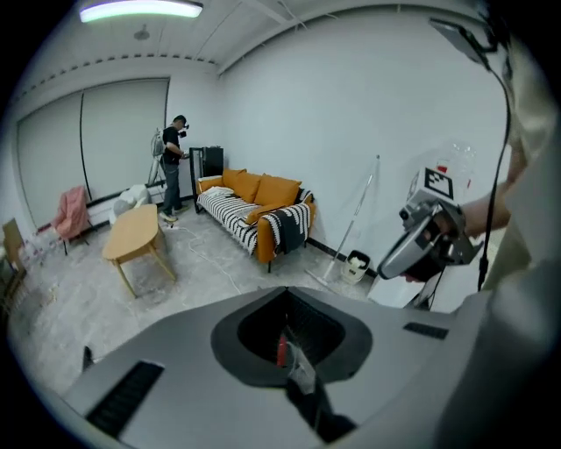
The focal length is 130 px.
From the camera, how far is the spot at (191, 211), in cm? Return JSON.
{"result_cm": 204.3}
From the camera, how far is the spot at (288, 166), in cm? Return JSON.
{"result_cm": 145.6}
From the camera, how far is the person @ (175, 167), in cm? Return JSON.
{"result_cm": 163.2}
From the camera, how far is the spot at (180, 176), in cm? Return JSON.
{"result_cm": 220.6}
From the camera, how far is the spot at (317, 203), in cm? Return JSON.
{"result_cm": 136.0}
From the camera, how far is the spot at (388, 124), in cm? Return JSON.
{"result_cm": 69.2}
